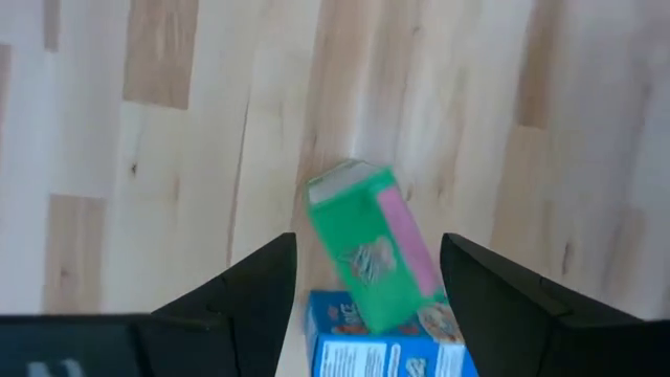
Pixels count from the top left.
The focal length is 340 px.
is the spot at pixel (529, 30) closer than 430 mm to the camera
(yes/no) Yes.
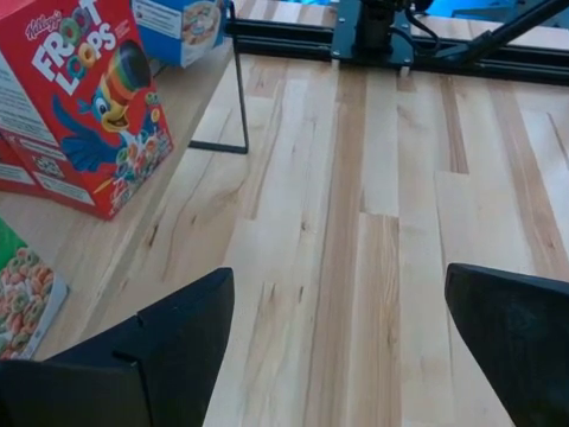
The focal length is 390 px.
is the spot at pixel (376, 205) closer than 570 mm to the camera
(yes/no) Yes.
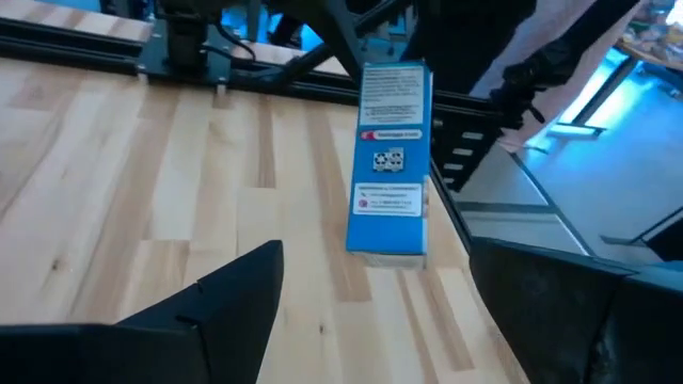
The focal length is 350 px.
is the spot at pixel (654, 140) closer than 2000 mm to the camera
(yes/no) No.
